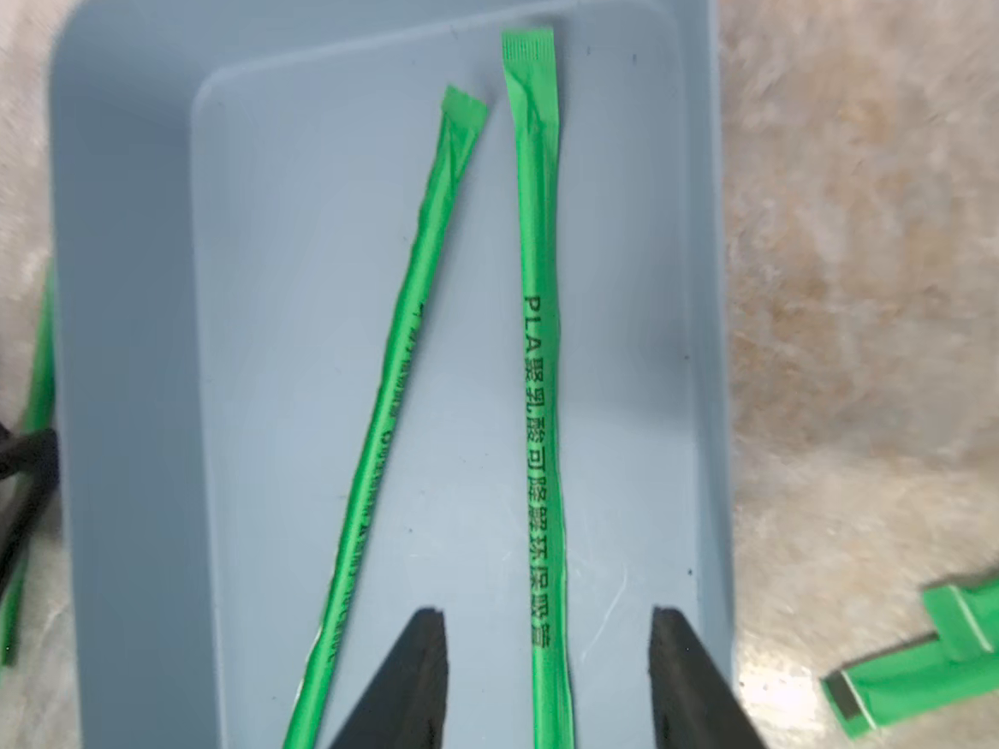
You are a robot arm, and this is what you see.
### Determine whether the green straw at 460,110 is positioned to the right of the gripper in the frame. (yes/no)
No.

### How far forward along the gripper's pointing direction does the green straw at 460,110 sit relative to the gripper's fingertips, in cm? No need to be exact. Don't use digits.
Eleven centimetres.

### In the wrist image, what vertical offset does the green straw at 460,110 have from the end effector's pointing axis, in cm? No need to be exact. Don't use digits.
Up: six centimetres.

